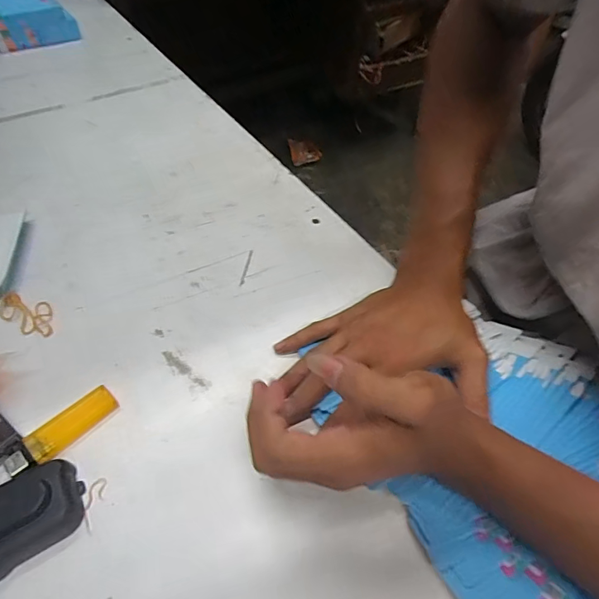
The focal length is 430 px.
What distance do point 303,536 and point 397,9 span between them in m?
1.61

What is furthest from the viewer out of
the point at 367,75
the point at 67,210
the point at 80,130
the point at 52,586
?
the point at 367,75

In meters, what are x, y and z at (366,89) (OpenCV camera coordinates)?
(0.265, -0.833, 1.664)

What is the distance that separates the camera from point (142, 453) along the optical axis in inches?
12.56

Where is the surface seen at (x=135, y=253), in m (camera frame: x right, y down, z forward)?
(-0.174, -0.049, 0.448)

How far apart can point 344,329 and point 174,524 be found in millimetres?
184

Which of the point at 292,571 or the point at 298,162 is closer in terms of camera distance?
the point at 292,571

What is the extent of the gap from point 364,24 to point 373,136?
0.46 m

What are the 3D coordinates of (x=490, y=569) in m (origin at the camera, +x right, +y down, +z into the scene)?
(0.117, 0.164, 0.266)

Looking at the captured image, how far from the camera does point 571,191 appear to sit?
0.924 ft

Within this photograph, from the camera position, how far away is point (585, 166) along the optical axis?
0.27 m

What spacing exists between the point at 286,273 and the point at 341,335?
11.6 cm

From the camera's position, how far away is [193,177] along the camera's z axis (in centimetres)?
52.6

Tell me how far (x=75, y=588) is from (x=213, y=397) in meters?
0.14

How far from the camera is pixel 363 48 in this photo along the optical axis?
1.51 metres

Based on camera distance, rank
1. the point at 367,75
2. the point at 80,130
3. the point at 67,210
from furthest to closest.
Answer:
the point at 367,75, the point at 80,130, the point at 67,210

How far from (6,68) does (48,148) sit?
274 millimetres

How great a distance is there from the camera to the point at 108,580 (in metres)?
0.27

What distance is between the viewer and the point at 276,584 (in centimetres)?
26.9

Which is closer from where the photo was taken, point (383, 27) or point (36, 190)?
point (36, 190)

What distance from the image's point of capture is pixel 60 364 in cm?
36.4

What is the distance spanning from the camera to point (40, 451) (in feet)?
1.01

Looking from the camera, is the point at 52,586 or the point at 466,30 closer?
the point at 52,586
